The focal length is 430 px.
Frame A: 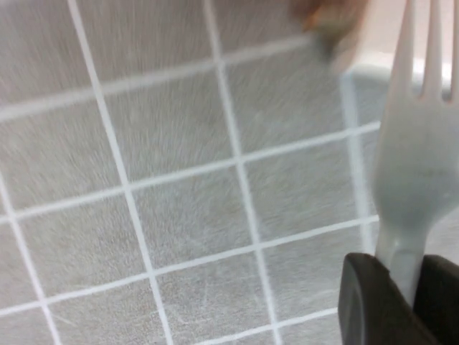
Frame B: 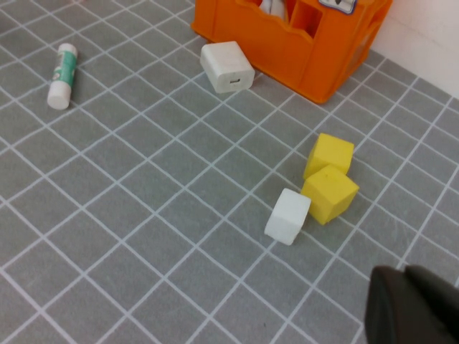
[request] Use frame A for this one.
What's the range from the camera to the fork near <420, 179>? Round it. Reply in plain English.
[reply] The distance from the camera to the fork near <420, 179> comes out to 0.11m.
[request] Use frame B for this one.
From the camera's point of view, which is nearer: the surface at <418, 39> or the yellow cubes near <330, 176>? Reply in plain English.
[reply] Measured from the camera, the closer of the surface at <418, 39> and the yellow cubes near <330, 176> is the yellow cubes near <330, 176>.
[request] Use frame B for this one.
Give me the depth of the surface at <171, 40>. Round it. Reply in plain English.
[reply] Relative to the camera, the surface at <171, 40> sits at a depth of 0.54m.
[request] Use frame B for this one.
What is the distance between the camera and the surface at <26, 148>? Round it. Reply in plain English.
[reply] Seen from the camera, the surface at <26, 148> lies at a depth of 0.42m.
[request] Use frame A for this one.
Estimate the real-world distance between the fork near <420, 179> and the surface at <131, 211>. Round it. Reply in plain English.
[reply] Measured point to point, the fork near <420, 179> and the surface at <131, 211> are 0.14m apart.
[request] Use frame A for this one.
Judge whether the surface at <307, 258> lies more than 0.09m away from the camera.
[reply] yes
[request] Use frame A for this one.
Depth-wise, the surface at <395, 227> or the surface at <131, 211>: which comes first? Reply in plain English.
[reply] Of the surface at <395, 227> and the surface at <131, 211>, nearest the camera position is the surface at <395, 227>.
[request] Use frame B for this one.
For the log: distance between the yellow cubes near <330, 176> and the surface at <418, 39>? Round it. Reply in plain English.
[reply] The direct distance between the yellow cubes near <330, 176> and the surface at <418, 39> works out to 0.28m.
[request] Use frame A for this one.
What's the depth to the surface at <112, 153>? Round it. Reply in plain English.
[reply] The surface at <112, 153> appears at a camera distance of 0.21m.
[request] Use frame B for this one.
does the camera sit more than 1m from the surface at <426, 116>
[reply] no
